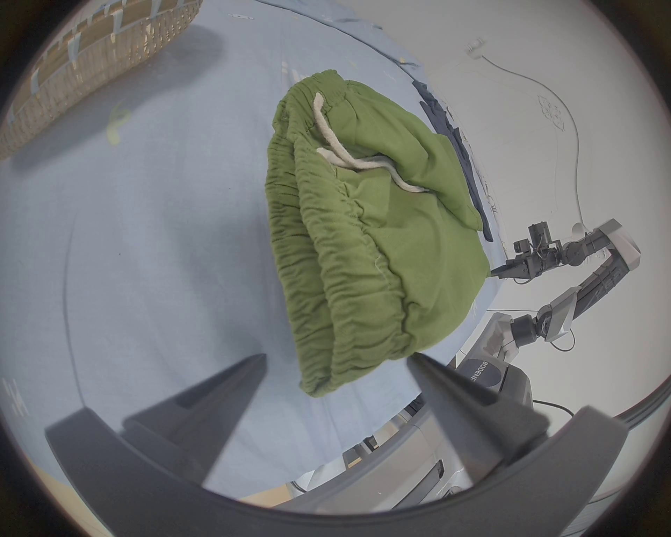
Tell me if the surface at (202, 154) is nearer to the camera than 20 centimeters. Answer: yes
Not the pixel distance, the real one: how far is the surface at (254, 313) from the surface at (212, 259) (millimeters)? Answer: 39 millimeters
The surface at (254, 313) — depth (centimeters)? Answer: 9.6 centimeters
